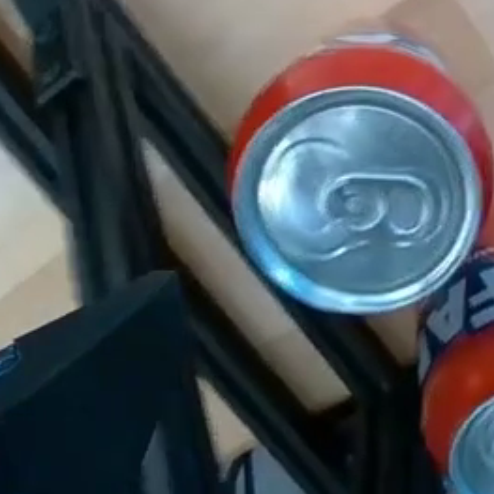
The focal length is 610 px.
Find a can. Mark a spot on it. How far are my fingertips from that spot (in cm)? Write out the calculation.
Where the fingertips would meet: pixel (368, 300), depth ≈ 11.0 cm
Can: pixel (363, 156), depth ≈ 13.2 cm
Forward = object depth - fingertip depth = 13.2 - 11.0 = 2.2 cm
Right of the fingertips ≈ 0.1 cm
Down from the fingertips ≈ -2.7 cm
Total distance = sqrt(forward^2 + right^2 + down^2) = sqrt(2.2^2 + 0.1^2 + (-2.7)^2) = 3.5 cm
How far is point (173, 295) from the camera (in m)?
0.101
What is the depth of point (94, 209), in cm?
17.7
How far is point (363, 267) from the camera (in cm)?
14.0
